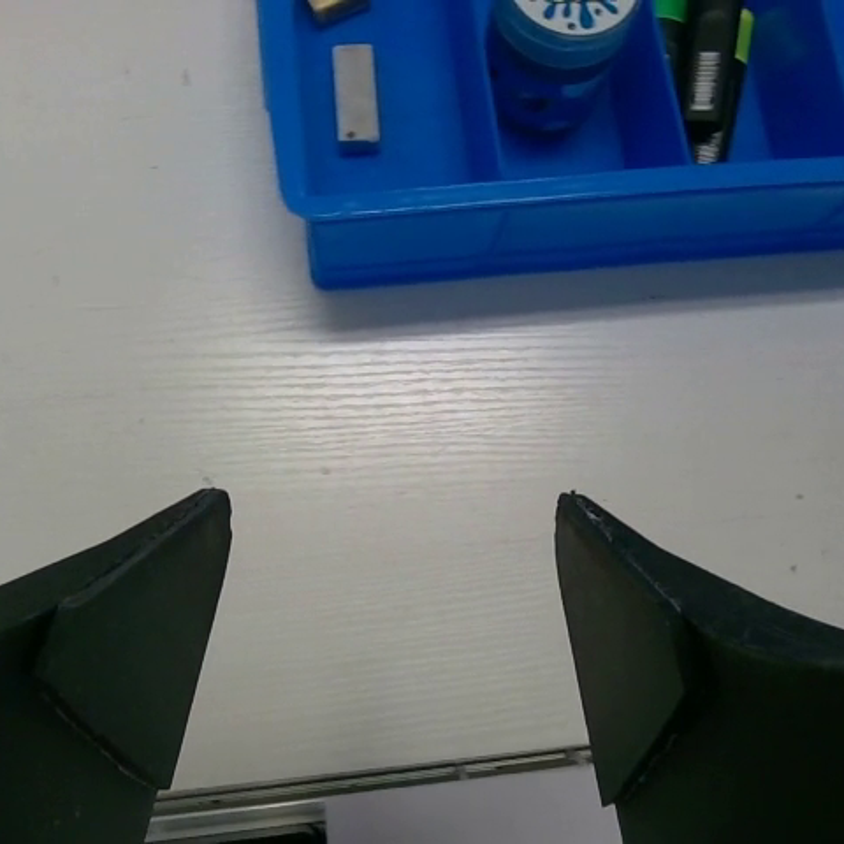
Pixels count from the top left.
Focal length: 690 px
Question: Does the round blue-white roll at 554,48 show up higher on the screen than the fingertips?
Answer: Yes.

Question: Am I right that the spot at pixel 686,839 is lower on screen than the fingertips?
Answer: Yes.

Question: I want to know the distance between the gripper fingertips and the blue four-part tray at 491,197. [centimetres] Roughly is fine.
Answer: 16 centimetres.

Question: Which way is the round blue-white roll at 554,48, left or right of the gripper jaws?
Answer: Right.

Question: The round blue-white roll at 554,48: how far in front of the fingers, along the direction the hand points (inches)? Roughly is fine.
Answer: 9 inches.

